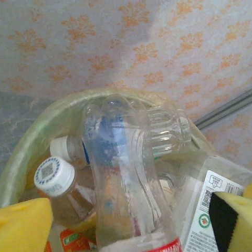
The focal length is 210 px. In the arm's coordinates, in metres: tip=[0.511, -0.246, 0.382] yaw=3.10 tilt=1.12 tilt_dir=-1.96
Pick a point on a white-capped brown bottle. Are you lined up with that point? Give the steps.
White-capped brown bottle: pixel (61, 184)
Spot straight below the gripper: (10, 240)
Error right in the picture ≈ -0.008 m (as if seen from straight overhead; perspective puts the point's pixel right of the landing spot)
Error up in the picture ≈ 0.029 m
Picture right, in the arm's axes = (cos(yaw), sin(yaw)) = (cos(3.10), sin(3.10)) = (-0.999, 0.042)
Picture up, in the arm's axes = (-sin(yaw), cos(yaw)) = (-0.042, -0.999)
Move = error right × picture right + error up × picture up = -0.008 × (-0.999, 0.042) + 0.029 × (-0.042, -0.999) = (0.007, -0.029) m
Goal = tip + move = (0.511, -0.246) + (0.007, -0.029) = (0.518, -0.275) m
Length of the move = √(0.007² + (-0.029)²) = 0.030 m
Lined up (within 0.02 m)? 0.030 ≥ 0.02, so no
